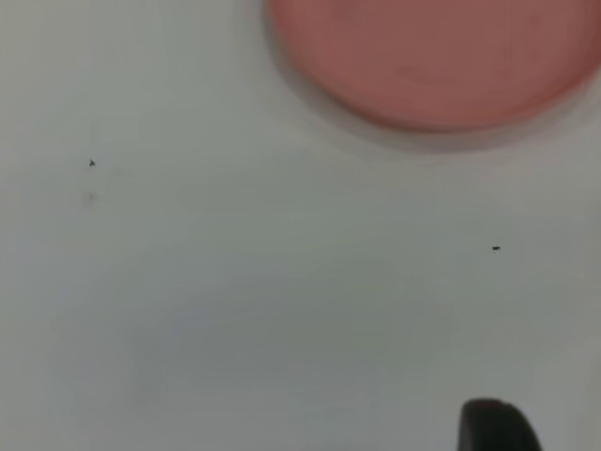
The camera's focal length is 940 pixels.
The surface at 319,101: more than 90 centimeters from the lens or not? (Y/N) N
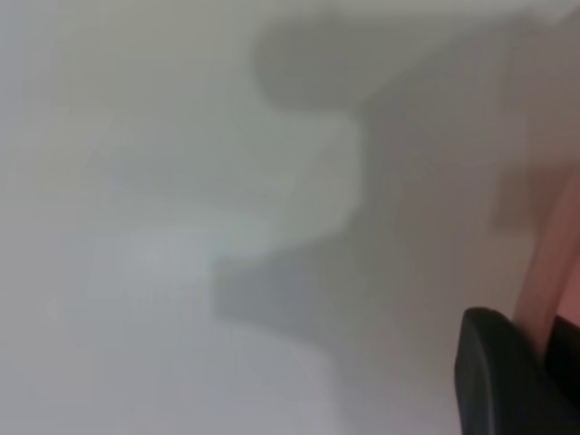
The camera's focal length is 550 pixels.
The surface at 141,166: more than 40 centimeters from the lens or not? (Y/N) N
